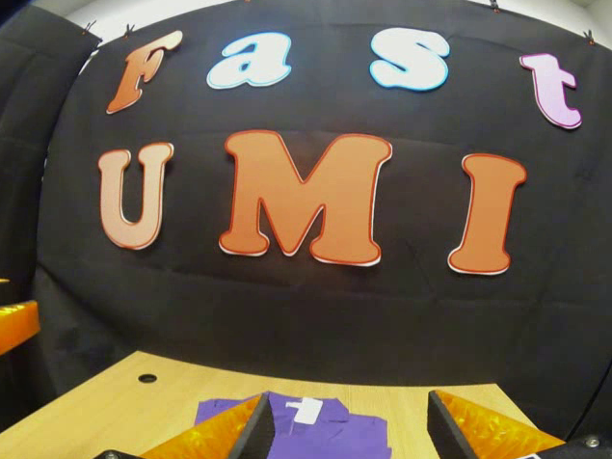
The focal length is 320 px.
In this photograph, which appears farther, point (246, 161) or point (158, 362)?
point (158, 362)

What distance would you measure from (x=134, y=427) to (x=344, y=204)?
65.7 centimetres

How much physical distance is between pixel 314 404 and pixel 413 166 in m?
0.600

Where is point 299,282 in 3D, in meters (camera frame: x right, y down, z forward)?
(-0.015, 0.123, 0.637)

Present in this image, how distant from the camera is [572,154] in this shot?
0.498m

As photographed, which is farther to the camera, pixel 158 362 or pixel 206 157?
pixel 158 362

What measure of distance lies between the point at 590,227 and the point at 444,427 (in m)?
0.752

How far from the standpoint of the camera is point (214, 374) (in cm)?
69.4

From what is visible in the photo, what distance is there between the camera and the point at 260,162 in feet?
1.992

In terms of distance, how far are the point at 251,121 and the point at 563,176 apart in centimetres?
69.7

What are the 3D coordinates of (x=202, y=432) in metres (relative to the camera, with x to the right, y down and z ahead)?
(-0.045, 0.089, 0.094)

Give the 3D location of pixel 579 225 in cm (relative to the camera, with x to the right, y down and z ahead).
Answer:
(63.1, -4.2, 51.5)

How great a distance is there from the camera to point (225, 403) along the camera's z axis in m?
0.545

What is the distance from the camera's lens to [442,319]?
1.995 feet

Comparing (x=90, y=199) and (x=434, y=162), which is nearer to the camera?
(x=434, y=162)

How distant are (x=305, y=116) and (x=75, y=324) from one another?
956 millimetres

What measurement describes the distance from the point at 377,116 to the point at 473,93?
0.225 meters

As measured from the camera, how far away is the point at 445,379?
640 millimetres

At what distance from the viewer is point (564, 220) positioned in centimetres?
52.3

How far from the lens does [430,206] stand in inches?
22.42

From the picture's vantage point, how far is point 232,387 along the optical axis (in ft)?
2.103
